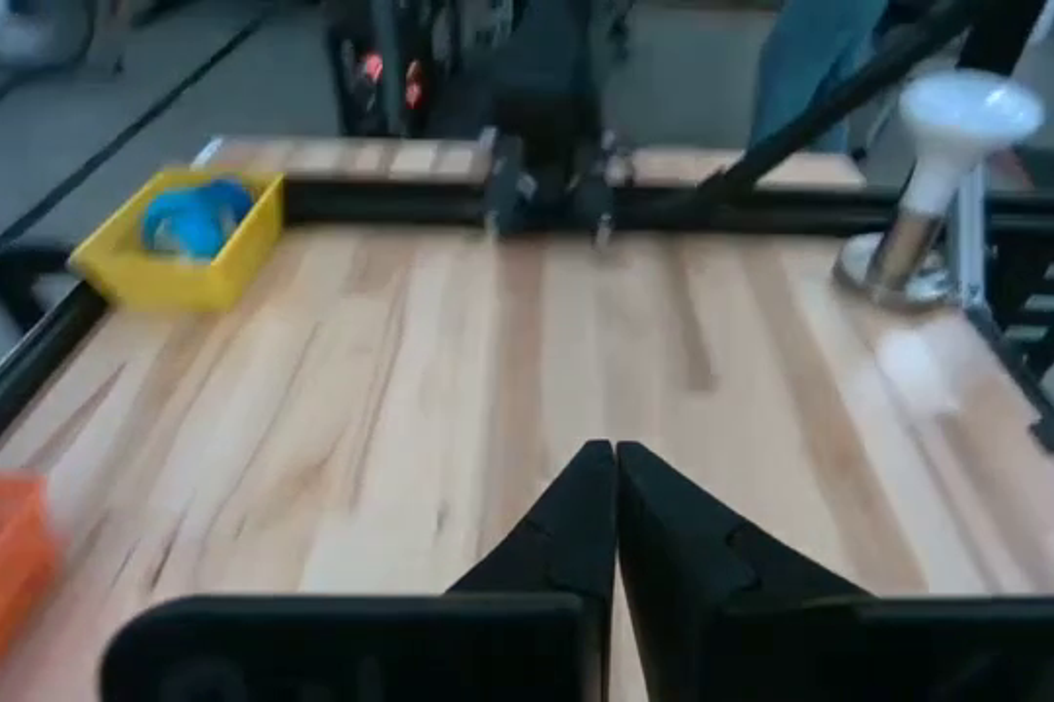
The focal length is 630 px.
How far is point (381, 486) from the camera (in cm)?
39.6
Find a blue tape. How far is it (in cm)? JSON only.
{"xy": [194, 211], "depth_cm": 51.3}
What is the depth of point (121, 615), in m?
0.330
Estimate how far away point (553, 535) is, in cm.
7.0
